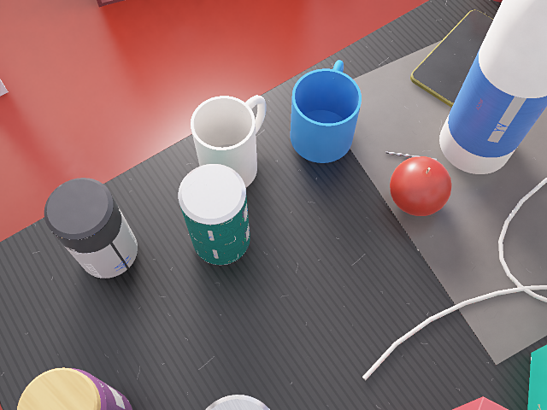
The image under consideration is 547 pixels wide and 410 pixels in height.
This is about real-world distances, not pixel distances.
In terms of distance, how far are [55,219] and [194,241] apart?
0.142m

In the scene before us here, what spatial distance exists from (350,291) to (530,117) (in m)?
0.263

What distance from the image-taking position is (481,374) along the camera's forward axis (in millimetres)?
613

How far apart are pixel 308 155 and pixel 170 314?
0.248 meters

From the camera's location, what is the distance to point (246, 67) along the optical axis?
1772mm

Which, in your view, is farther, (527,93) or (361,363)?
(361,363)

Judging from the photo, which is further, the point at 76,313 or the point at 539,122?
the point at 539,122

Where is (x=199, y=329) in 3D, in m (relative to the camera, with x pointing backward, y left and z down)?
(-0.634, 0.080, 0.134)

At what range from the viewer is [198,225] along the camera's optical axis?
0.565 meters

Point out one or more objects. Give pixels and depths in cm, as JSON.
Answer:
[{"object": "phone", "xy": [452, 58], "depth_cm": 78.0}]

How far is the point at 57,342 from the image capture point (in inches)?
24.69

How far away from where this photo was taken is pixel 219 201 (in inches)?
22.21

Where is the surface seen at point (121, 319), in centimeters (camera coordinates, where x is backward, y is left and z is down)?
(-63.8, 16.5, 12.5)

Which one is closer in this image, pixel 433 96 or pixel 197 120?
pixel 197 120

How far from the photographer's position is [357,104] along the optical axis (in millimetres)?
671

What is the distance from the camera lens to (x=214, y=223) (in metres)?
0.558

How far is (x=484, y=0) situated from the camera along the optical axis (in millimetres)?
838

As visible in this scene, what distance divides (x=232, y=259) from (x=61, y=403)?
24.2 cm
